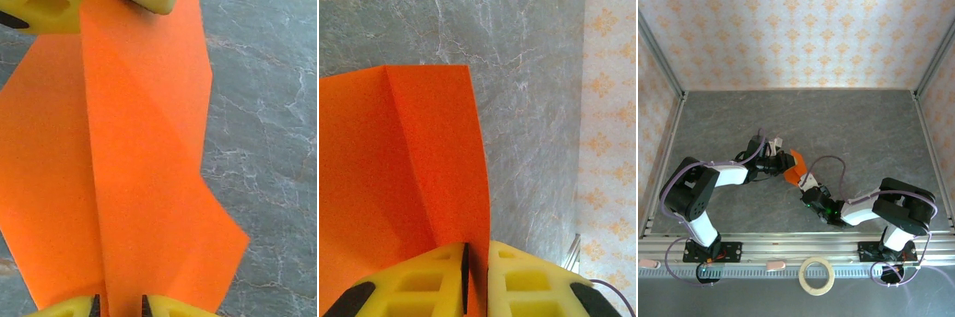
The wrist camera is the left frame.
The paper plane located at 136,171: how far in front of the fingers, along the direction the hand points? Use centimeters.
2.1 cm

